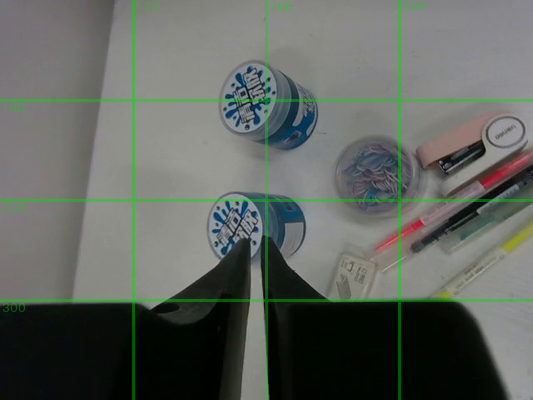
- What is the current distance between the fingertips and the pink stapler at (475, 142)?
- 17.5 cm.
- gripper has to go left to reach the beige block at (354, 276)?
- Nope.
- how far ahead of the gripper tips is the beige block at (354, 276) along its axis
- 4.7 cm.
